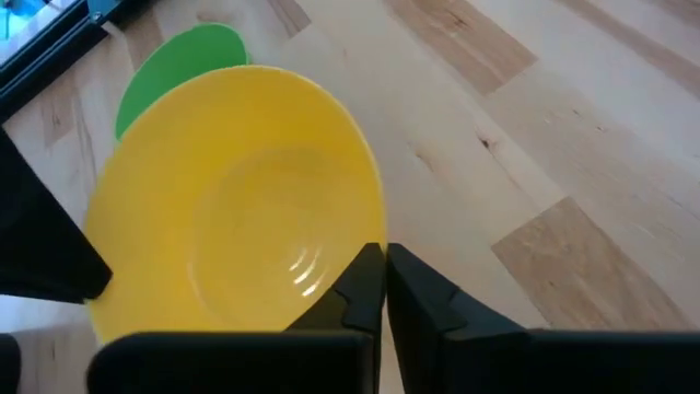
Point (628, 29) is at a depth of 198 mm.
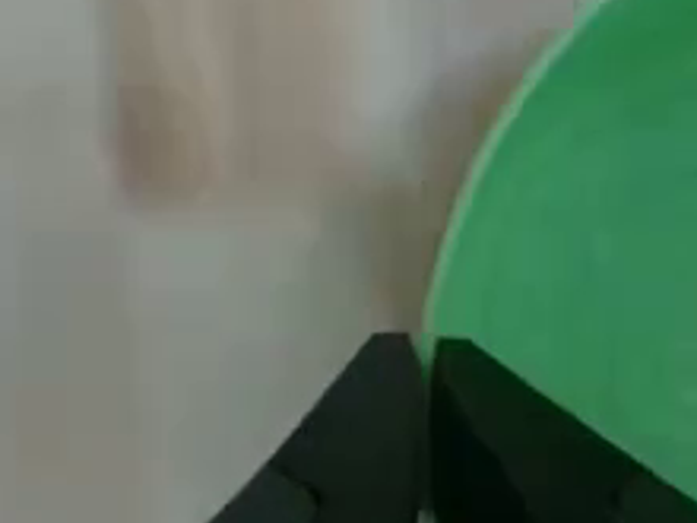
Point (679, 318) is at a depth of 148 mm.
